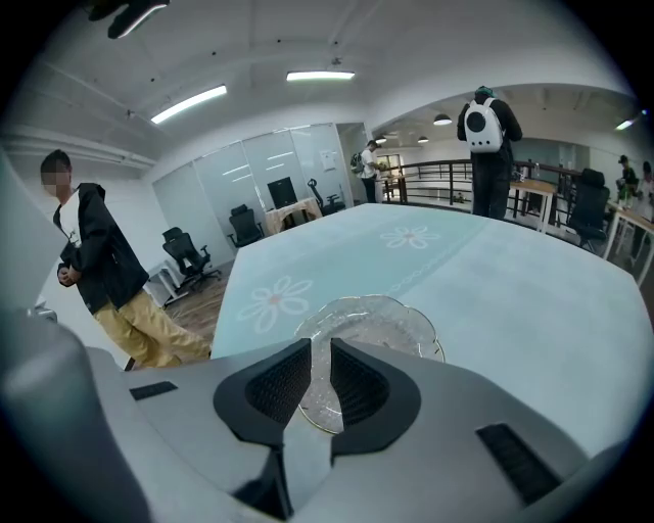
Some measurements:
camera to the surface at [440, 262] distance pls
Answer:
10.1 in
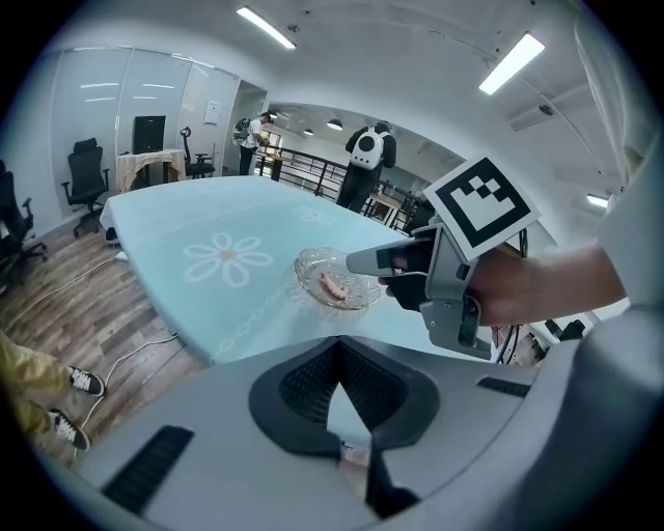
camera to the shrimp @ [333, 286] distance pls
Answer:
10.0 in
